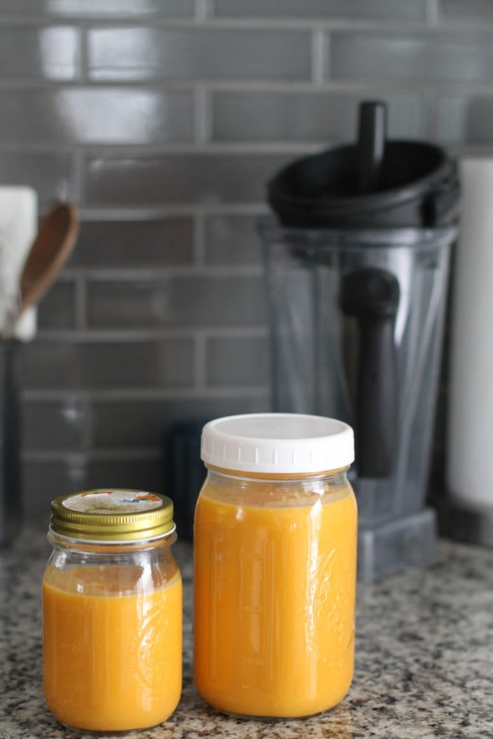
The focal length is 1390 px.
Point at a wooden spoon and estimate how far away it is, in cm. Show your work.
Pixel: (48, 254)
Edges: (16, 320), (70, 204)
Span in the image = sqrt((70 - 16)^2 + (320 - 204)^2) = 128 px
Physical span: about 10.8 cm
Depth = focal length * physical span / span in the image = 1390 * 10.8 / 128 = 117.3 cm
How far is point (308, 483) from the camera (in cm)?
84.7
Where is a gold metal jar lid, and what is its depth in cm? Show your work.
Pixel: (112, 515)
Edges: (52, 515), (172, 515)
Span in the image = 172 - 52 = 120 px
Physical span: about 7.2 cm
Depth = focal length * physical span / span in the image = 1390 * 7.2 / 120 = 83.4 cm
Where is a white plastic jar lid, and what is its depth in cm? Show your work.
Pixel: (277, 443)
Edges: (202, 442), (353, 445)
Span in the image = sqrt((353 - 202)^2 + (445 - 442)^2) = 151 px
Physical span: about 9.1 cm
Depth = focal length * physical span / span in the image = 1390 * 9.1 / 151 = 83.8 cm
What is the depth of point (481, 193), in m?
1.19
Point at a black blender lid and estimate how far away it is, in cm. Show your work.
Pixel: (368, 183)
Edges: (267, 191), (456, 174)
Span in the image = sqrt((456 - 267)^2 + (191 - 174)^2) = 190 px
Physical span: about 15.2 cm
Depth = focal length * physical span / span in the image = 1390 * 15.2 / 190 = 111.2 cm
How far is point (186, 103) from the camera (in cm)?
126.1
